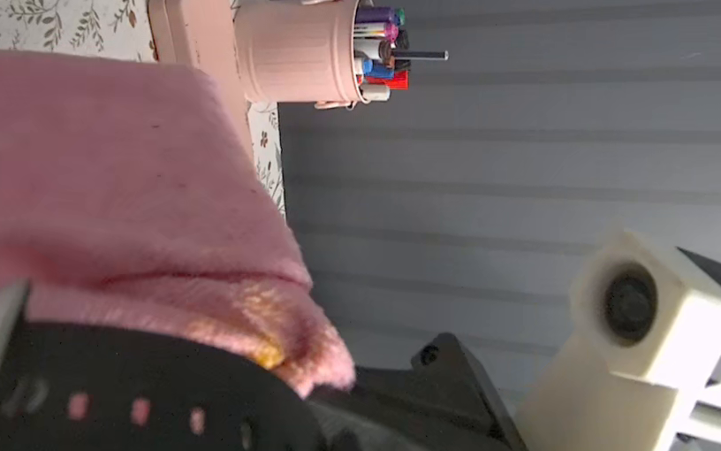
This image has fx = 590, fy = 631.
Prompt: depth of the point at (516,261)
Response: 26.7 inches from the camera.

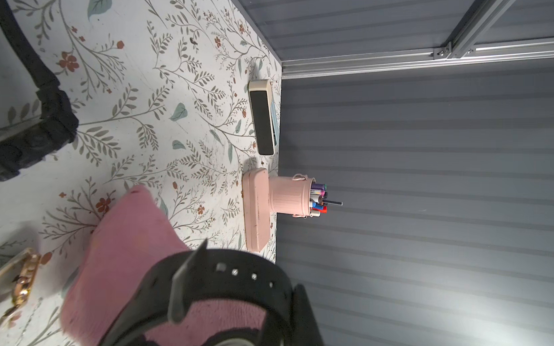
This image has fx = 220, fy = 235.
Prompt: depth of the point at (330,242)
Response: 26.6 inches from the camera.

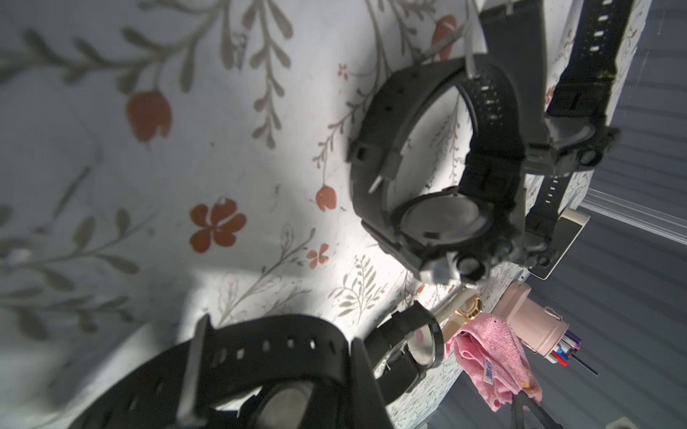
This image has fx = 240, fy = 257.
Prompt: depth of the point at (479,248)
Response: 3.4 inches from the camera.

